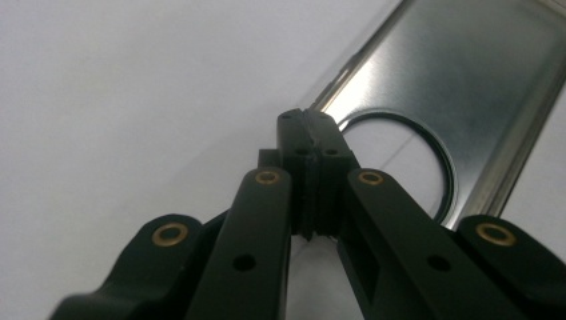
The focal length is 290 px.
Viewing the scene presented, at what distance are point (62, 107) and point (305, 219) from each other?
0.106 meters

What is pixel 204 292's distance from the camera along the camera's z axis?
0.154 feet

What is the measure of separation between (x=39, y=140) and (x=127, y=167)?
36 mm

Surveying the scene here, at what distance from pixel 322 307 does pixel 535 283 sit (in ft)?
0.225

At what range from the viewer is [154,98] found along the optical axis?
119 millimetres

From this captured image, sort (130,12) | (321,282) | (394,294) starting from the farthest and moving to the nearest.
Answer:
(130,12) > (321,282) > (394,294)

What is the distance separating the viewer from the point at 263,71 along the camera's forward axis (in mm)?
126

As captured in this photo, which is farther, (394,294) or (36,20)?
(36,20)

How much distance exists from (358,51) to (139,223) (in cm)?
11.7

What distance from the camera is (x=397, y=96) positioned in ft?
0.419

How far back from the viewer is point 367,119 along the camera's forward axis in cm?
12.4

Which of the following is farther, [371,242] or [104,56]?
[104,56]

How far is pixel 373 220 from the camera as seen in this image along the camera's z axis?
64mm

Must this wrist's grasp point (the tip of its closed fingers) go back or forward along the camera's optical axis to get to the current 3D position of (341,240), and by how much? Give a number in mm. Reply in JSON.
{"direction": "back", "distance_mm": 21}

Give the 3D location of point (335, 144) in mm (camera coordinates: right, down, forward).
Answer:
(16, -5, 89)

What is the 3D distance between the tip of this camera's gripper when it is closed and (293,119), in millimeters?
10

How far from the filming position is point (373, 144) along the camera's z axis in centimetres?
12.2

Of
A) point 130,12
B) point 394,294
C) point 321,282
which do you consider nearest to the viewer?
point 394,294

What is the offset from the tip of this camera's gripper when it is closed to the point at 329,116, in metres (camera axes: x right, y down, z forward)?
(0.012, -0.011, -0.001)

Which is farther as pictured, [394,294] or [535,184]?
[535,184]

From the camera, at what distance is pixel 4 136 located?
0.361 feet

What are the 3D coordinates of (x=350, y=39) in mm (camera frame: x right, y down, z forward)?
(31, -56, 134)

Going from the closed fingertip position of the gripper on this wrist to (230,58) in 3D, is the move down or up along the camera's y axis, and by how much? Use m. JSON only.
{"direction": "up", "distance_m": 0.040}

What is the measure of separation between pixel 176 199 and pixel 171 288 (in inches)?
2.49

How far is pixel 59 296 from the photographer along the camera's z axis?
0.323 feet

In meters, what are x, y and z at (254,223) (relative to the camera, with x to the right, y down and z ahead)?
(-0.006, 0.014, 0.063)
